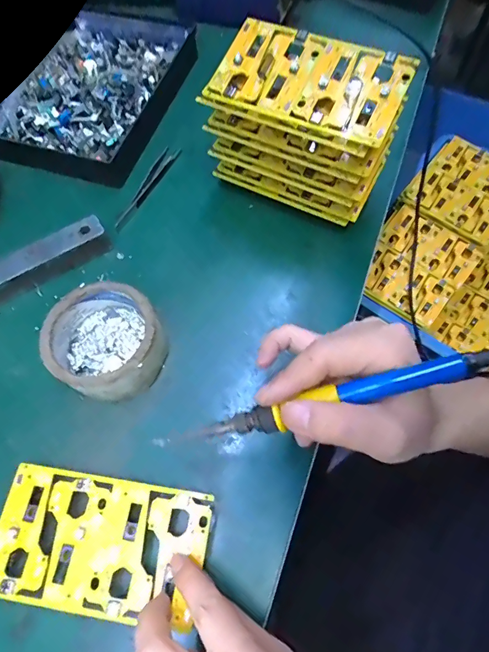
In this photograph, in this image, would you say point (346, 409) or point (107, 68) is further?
point (107, 68)

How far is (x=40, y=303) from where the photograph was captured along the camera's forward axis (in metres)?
0.366

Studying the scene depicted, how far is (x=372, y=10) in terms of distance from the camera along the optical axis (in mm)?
465

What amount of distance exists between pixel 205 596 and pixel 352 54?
376mm

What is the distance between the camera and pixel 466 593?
11.08 inches

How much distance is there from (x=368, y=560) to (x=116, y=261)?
330 mm

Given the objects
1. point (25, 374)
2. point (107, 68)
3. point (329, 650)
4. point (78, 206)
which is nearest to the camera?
point (329, 650)

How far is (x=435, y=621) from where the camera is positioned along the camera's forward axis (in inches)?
11.23

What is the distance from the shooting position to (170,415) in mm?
315

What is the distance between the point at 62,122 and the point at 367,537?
0.489m

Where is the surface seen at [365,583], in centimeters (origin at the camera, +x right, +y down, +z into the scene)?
(9.1, 19.5, 30.7)

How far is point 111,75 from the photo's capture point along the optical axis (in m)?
0.443

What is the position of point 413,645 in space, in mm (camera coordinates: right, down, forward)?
(118, 223, 285)

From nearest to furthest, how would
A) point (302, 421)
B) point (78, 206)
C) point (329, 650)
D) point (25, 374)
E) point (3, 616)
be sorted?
point (302, 421) < point (3, 616) < point (329, 650) < point (25, 374) < point (78, 206)

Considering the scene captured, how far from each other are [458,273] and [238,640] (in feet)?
1.865

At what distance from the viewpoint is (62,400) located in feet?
1.062

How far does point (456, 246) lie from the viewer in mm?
624

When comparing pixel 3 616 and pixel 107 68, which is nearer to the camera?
pixel 3 616

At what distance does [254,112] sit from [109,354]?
221 mm

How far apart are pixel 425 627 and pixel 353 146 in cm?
34.4

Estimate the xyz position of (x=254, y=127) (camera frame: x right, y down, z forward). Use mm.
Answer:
(8, -162, 332)

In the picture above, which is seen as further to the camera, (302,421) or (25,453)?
(25,453)

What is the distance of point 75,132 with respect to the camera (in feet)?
1.403
